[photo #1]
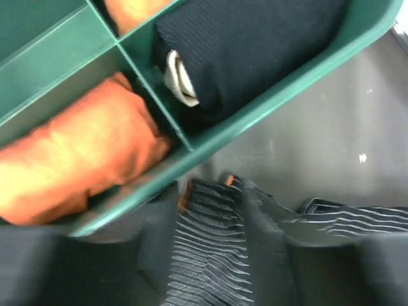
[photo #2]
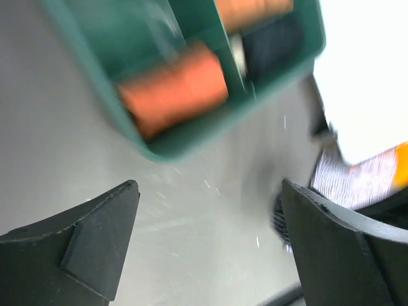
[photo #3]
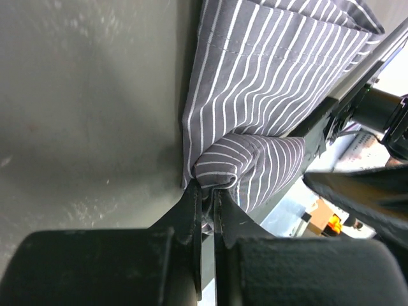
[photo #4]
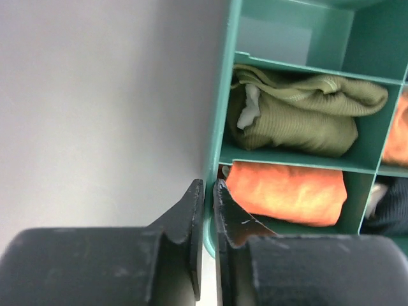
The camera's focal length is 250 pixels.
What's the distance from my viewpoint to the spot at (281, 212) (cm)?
17.0 centimetres

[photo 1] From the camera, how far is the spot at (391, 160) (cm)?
19.5 centimetres

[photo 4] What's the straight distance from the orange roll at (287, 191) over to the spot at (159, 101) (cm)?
12.0 centimetres

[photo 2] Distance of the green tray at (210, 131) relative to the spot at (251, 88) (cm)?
7.3 centimetres

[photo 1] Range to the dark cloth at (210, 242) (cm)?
17.1 centimetres

